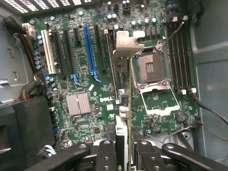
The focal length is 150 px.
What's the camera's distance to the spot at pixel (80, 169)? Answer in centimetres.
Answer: ~9.3 cm
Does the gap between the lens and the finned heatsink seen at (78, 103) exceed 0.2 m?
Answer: yes
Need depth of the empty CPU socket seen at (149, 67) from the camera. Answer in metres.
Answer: ~0.302 m
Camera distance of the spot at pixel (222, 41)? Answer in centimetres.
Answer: ~22.6 cm
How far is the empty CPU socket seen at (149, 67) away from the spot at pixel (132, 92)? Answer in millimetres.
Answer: ~62 mm
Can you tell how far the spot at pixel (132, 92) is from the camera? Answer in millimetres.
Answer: ~304 mm
